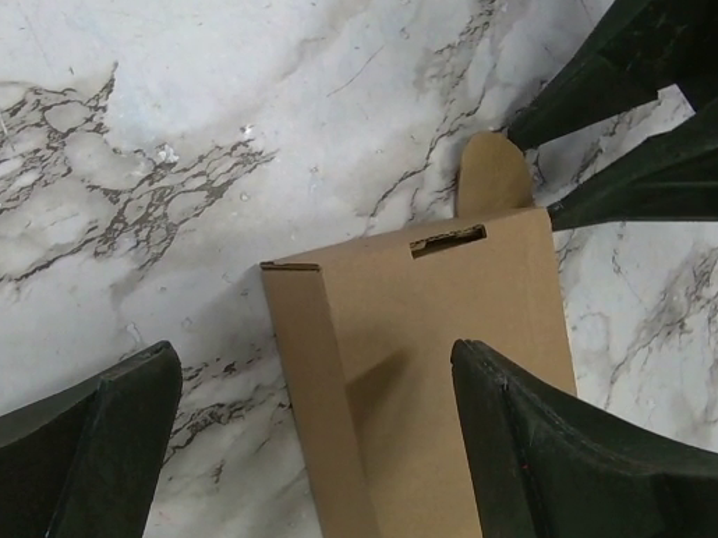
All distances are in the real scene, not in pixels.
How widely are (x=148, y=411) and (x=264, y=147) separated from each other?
108 mm

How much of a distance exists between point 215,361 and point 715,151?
19.1cm

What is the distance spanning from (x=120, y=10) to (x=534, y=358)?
0.178 meters

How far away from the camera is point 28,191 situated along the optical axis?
0.159m

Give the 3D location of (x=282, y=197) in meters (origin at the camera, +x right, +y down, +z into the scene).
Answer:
(-0.028, -0.026, 0.200)

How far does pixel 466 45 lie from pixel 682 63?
89 millimetres

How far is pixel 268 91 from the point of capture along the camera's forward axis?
0.198 metres

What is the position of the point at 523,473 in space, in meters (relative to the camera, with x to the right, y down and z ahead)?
(0.029, 0.036, 0.095)

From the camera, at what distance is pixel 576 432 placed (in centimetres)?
8.4

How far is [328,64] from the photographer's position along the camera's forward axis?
21.0cm

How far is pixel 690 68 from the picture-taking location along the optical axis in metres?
0.234

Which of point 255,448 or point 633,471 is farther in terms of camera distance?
point 255,448

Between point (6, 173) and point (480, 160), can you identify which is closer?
point (6, 173)

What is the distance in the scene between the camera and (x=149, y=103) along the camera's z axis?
177mm

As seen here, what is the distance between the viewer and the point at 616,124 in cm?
29.8

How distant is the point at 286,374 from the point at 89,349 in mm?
66

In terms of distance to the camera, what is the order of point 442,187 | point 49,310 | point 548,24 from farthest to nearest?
point 548,24, point 442,187, point 49,310

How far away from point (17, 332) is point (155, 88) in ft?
0.287

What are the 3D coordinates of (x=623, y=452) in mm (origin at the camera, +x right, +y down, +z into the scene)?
(36, 25, 75)

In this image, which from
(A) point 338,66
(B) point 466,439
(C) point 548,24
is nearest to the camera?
(B) point 466,439

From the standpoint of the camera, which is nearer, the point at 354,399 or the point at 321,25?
the point at 354,399

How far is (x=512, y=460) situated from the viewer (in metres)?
0.101

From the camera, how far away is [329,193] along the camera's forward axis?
0.210m
